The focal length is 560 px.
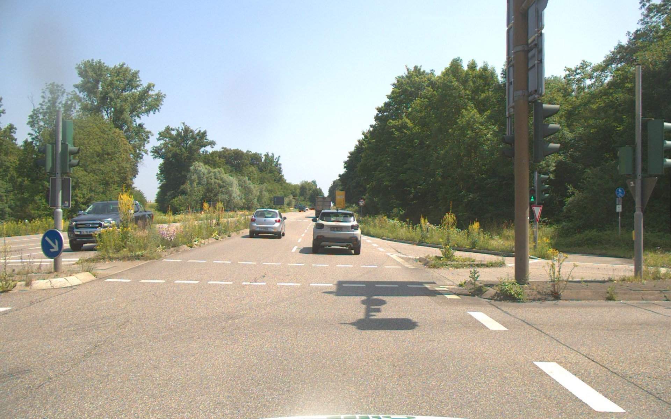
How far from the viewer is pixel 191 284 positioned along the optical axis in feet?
38.4

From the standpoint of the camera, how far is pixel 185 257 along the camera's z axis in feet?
56.4

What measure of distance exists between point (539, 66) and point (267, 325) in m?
7.31

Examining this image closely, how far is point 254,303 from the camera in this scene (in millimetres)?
9565

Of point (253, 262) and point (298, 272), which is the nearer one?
point (298, 272)

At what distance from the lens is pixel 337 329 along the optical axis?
7.48 m

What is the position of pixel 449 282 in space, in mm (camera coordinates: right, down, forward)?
(2508, 1680, 13061)

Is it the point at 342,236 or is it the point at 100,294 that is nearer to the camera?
the point at 100,294

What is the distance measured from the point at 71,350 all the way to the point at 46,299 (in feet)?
12.7

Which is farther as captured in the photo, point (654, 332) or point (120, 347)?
point (654, 332)

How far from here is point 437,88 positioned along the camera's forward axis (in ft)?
143

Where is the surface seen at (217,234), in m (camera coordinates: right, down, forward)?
(-5.75, 1.25, 26.19)

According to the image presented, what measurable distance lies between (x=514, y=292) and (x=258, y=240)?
62.4 ft

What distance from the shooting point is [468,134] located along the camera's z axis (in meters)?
36.8

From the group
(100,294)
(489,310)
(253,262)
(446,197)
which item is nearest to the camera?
(489,310)

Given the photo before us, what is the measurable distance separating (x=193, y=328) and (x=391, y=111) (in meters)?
49.6

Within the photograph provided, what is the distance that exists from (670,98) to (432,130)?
53.8ft

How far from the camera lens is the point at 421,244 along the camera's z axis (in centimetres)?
2827

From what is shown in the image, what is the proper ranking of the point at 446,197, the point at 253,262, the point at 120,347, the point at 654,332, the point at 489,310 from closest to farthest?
the point at 120,347
the point at 654,332
the point at 489,310
the point at 253,262
the point at 446,197

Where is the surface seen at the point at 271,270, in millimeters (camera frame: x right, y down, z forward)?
(-1823, 1594, 14746)

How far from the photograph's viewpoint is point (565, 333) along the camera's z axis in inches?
293

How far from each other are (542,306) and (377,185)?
45872 mm

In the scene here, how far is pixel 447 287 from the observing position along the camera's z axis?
12046 mm
